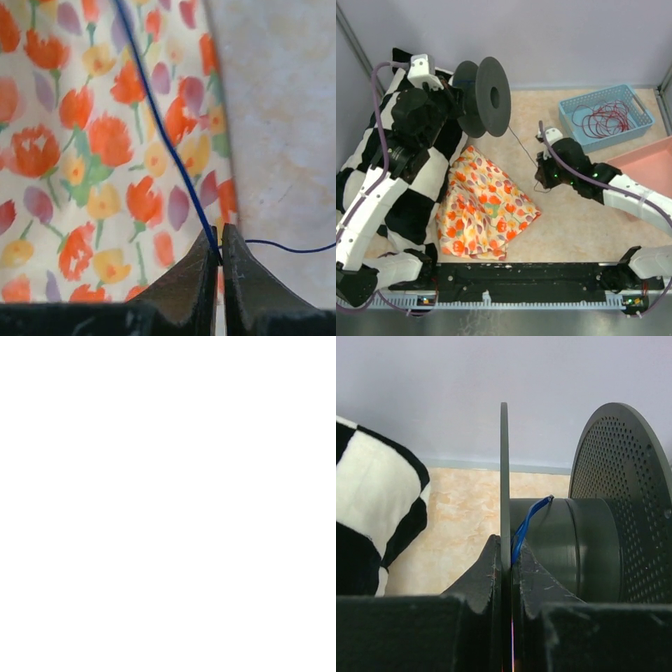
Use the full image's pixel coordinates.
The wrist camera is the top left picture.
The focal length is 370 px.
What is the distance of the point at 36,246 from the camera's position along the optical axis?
32.5 centimetres

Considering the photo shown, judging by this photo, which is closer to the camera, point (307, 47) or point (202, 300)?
point (202, 300)

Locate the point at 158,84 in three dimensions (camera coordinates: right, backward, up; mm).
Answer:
(-7, -302, 66)

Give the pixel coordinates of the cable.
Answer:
[151,101]

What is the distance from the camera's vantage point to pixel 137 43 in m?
0.316

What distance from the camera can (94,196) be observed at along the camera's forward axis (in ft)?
1.008

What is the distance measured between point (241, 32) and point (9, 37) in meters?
0.177

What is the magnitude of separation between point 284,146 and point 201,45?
0.101 meters

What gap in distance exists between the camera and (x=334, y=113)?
0.850 ft

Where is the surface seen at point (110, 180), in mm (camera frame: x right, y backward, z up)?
(-44, -306, -10)

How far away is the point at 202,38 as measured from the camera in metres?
0.289

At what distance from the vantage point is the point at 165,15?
1.000 feet

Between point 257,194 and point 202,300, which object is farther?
point 257,194

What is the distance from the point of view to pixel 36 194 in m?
0.313

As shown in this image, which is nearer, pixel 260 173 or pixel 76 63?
pixel 260 173

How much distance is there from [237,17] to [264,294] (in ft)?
0.850

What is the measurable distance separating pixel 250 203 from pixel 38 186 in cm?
16.8

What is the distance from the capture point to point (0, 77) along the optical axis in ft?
0.976
